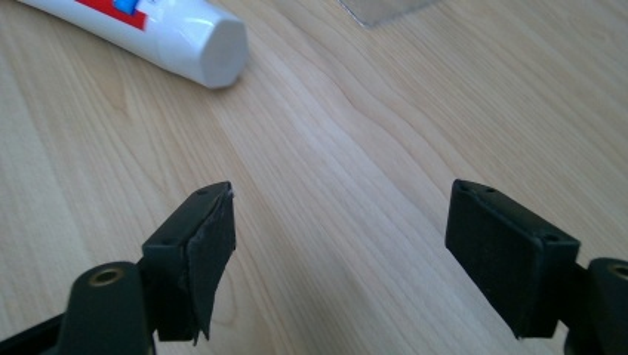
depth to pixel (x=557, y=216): 16.5cm
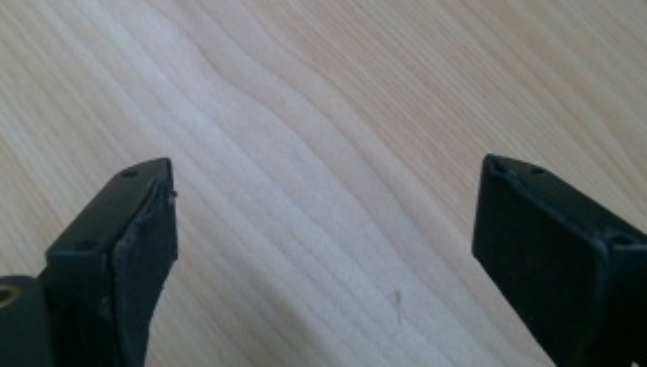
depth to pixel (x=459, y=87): 20.1cm
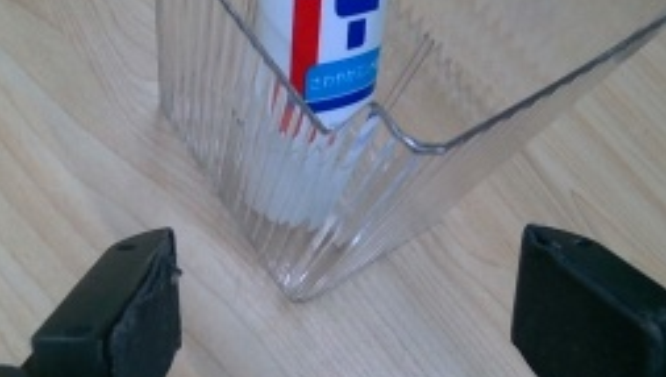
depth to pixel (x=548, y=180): 26.4cm
